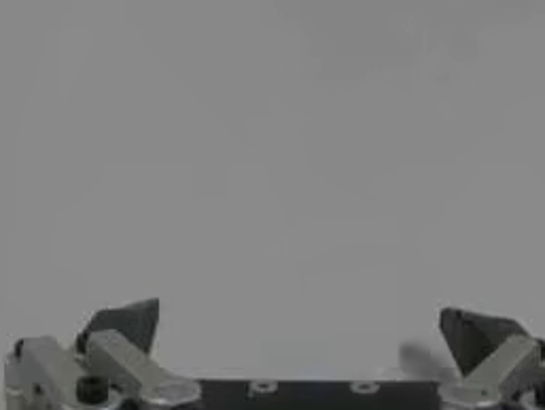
**What distance is there between the spot at (418, 7) and the spot at (314, 213) (cm)? Just the number.**
17.0

**How far does the spot at (314, 213) lie from the point of view of this shot (cm)? Just the number.**
53.7

**Say the depth of the spot at (336, 313). Use cm. Just the number.**
57.1

**Has the spot at (520, 45) got more than 100 cm of space between it and the camera?**
No

**Depth reading at the spot at (204, 137) (cm)? Just the number.**
50.7

